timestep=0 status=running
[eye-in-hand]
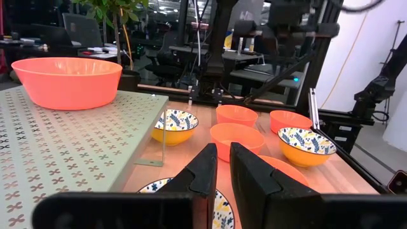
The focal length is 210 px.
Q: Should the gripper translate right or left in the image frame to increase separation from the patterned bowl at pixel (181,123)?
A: right
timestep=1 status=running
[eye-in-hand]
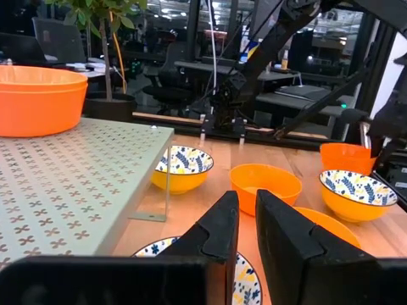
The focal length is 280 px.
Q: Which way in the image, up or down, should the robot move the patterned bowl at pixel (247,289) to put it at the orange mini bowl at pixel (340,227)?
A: up
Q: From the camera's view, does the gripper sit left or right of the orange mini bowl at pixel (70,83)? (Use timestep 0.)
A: right
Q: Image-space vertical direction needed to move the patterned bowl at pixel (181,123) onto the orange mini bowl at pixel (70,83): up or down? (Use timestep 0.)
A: up
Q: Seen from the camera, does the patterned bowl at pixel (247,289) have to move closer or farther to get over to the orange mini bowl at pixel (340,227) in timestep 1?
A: farther
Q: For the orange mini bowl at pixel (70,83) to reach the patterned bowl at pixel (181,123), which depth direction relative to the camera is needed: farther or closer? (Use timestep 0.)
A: farther
